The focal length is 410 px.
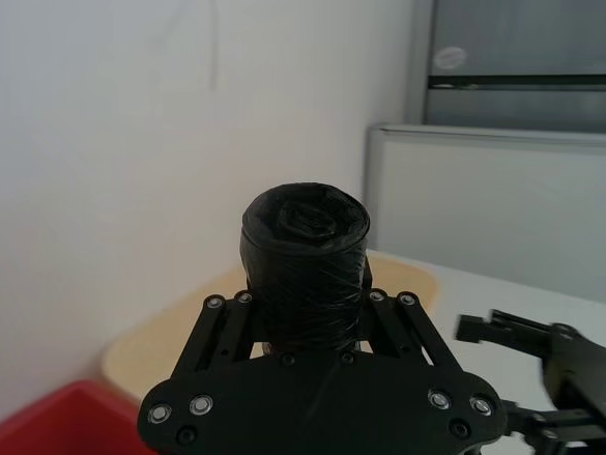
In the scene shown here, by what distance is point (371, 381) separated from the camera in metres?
0.120

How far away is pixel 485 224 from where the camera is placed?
0.835 metres

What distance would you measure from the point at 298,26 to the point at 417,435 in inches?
23.29

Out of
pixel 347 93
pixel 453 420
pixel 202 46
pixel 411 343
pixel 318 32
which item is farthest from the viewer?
pixel 347 93

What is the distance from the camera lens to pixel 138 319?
0.422 meters

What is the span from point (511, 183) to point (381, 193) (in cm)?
26.0

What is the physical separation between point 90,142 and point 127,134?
3.9 cm

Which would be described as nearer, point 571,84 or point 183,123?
point 183,123

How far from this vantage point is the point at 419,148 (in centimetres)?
85.8

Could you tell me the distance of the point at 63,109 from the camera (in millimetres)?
315

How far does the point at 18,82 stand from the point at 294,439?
311 mm

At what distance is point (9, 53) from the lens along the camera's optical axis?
0.900 feet

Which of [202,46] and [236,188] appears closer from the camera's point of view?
[202,46]

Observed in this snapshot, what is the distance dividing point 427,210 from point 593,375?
0.659 m

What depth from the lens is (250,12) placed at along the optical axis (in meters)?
0.487

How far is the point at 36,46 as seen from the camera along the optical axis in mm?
288

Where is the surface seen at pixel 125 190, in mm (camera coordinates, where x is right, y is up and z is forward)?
(-169, 36, 384)

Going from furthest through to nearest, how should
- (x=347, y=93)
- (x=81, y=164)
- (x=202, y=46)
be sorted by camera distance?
(x=347, y=93), (x=202, y=46), (x=81, y=164)

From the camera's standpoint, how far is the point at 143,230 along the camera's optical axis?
1.352 feet

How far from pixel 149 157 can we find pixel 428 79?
2.855ft

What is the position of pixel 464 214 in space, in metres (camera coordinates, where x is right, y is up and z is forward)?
(0.334, 0.028, 0.849)

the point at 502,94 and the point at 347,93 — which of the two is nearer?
the point at 347,93

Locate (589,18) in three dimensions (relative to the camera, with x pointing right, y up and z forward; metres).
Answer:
(0.618, 0.451, 0.884)
